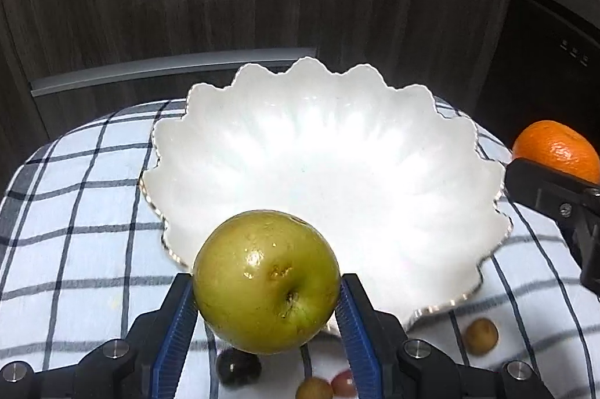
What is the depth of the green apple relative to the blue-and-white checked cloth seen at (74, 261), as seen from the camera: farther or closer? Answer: Closer.
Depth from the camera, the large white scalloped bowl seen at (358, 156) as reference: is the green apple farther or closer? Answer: Closer.
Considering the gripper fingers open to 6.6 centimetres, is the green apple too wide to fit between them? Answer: Nope.
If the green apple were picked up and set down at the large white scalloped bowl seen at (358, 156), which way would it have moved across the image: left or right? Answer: Right.
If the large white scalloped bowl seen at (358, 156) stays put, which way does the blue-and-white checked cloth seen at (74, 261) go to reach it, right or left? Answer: Right.
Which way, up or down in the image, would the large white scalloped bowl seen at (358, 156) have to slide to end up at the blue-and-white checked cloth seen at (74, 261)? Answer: Down.
